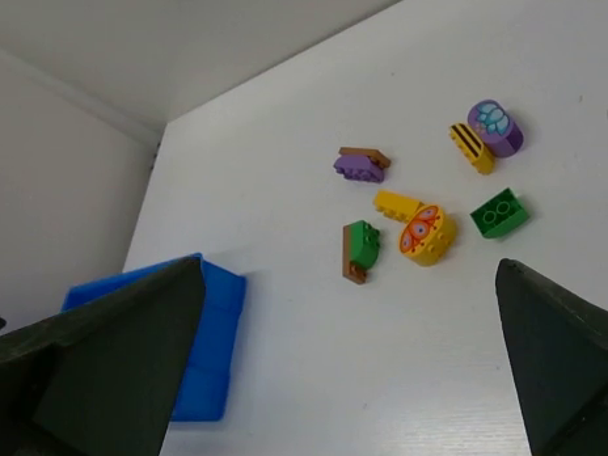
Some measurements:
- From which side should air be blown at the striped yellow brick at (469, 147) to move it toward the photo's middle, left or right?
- right
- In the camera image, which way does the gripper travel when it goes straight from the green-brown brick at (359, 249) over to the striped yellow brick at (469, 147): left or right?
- right
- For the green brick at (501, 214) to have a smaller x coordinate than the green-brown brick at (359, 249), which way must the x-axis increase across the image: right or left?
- left
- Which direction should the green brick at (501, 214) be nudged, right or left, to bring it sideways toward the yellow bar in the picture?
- left
